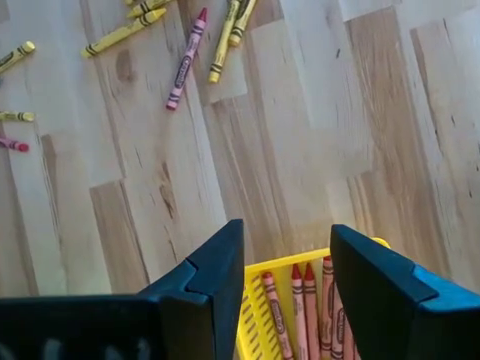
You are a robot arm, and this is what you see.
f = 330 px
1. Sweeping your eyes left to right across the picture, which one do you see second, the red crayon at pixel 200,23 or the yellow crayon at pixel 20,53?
the red crayon
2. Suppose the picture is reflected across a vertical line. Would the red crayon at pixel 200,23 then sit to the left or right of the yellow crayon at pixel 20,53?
left
